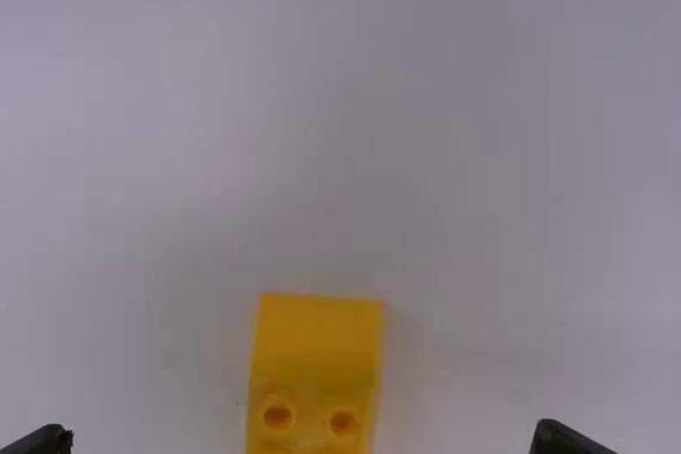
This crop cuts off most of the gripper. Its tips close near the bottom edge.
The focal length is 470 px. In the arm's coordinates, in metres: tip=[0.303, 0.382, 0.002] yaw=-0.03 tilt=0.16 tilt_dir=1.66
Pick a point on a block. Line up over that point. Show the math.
Block: pixel (316, 356)
Going straight down, the gripper lands at: (302, 409)
Error right in the image ≈ 0.003 m
Error up in the image ≈ 0.012 m
Image right, in the arm's axes = (cos(yaw), sin(yaw)) = (cos(-0.03), sin(-0.03)) = (1.000, -0.030)
Image up, in the arm's axes = (-sin(yaw), cos(yaw)) = (0.030, 1.000)
Move = error right * image right + error up * image up = 0.003 * (1.000, -0.030) + 0.012 * (0.030, 1.000) = (0.003, 0.012) m
Goal = tip + move = (0.303, 0.382) + (0.003, 0.012) = (0.306, 0.394) m
Distance to move = sqrt(0.003^2 + 0.012^2) = 0.012 m
Lined up before the move (within 0.02 m)? 0.012 < 0.02, so yes
